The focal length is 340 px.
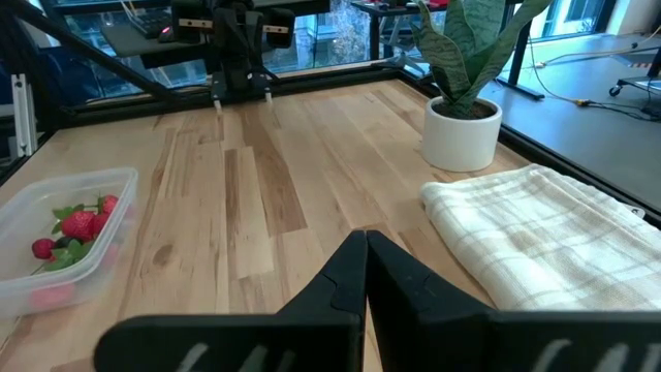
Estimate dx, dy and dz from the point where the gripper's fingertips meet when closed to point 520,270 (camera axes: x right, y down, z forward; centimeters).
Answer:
(13.7, 4.8, 16.1)

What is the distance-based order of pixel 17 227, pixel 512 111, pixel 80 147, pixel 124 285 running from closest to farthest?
1. pixel 124 285
2. pixel 17 227
3. pixel 80 147
4. pixel 512 111

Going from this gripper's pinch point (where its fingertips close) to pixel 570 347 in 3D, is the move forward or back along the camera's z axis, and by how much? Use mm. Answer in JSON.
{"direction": "back", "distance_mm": 73}

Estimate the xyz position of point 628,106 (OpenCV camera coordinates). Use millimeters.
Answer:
(2335, -650, 2677)

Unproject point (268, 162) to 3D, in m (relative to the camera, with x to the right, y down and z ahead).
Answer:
(-0.103, -0.037, 0.499)

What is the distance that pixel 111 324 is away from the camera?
0.931 ft

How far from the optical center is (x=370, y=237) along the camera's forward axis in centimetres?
10.0

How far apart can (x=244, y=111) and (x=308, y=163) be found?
27.5cm

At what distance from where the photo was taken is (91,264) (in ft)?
0.914

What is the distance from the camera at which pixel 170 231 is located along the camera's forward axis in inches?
14.96

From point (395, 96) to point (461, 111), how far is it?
11.39 inches

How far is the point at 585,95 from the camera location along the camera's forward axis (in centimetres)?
289.6

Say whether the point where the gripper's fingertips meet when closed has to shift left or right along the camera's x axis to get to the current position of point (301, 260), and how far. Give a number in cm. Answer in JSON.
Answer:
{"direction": "left", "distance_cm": 4.7}

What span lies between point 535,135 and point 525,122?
234 mm

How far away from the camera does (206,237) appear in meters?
0.370

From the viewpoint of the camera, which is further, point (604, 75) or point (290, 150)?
point (604, 75)

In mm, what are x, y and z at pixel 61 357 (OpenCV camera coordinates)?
(-218, 133, 262)

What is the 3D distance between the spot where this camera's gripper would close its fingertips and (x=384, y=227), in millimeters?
262

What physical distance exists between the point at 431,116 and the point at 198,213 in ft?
1.044

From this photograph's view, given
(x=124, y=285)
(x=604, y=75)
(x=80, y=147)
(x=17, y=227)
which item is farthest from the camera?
(x=604, y=75)

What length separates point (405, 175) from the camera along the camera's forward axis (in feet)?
1.482

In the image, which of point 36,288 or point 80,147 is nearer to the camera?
point 36,288

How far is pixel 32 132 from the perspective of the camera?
0.591 m

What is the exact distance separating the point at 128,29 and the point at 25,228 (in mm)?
1167

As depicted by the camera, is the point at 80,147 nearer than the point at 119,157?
No

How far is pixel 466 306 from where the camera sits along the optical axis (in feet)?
0.200

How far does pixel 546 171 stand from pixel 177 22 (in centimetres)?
54.8
